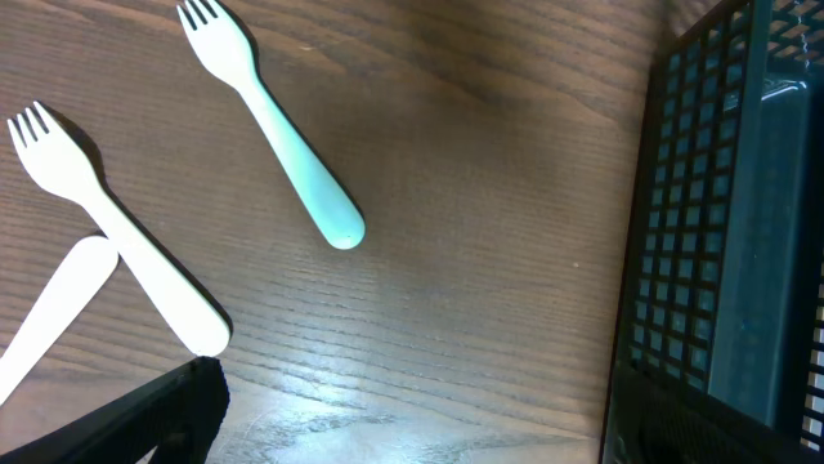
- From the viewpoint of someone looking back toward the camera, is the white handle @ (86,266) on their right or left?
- Right.
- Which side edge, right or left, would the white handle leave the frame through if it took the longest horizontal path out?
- Right.
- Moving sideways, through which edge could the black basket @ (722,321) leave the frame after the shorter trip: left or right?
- Right.
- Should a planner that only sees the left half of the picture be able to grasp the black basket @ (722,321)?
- No.
